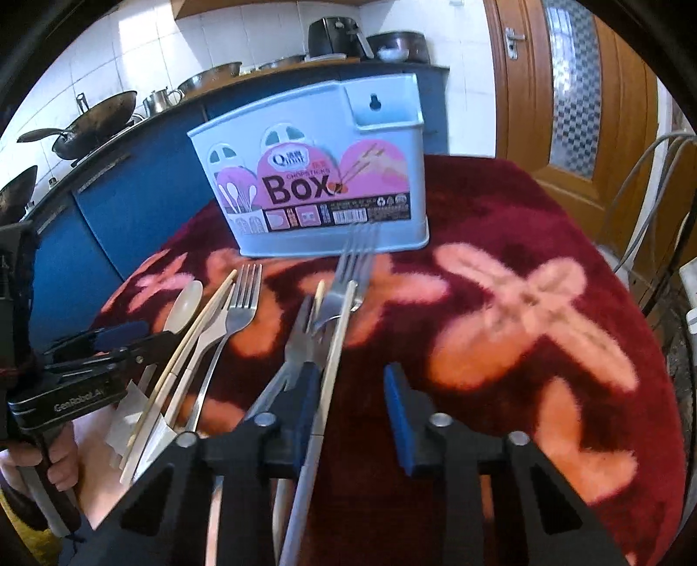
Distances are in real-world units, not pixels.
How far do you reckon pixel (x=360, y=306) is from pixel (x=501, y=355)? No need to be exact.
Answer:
Approx. 9 cm
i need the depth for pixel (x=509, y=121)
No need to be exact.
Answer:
Approx. 94 cm
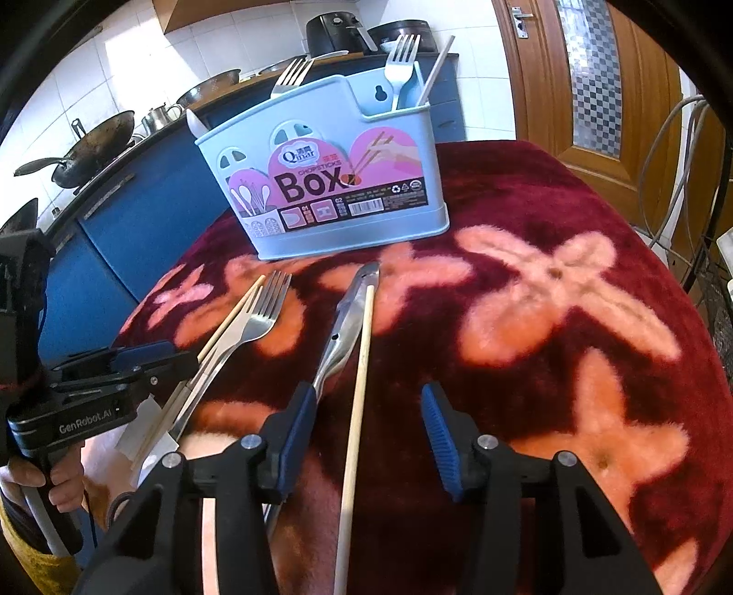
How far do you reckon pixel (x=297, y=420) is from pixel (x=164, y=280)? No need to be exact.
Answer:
Approx. 34 cm
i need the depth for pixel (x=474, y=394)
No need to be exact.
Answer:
Approx. 11 cm
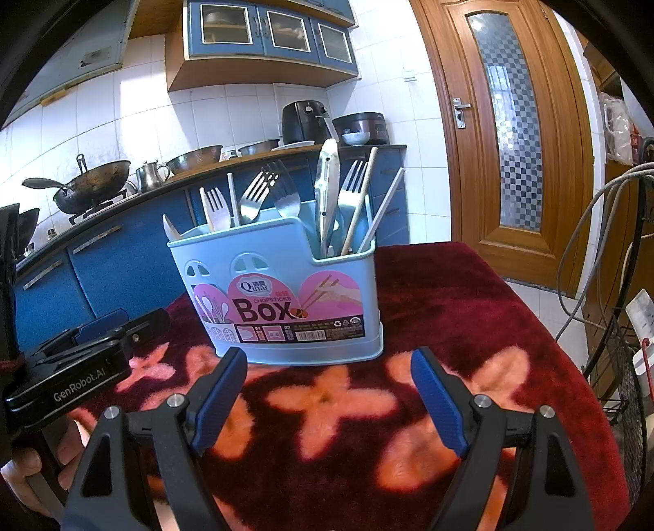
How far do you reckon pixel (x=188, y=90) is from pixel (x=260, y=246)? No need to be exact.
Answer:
Approx. 129 cm
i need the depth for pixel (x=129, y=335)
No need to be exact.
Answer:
Approx. 11 cm
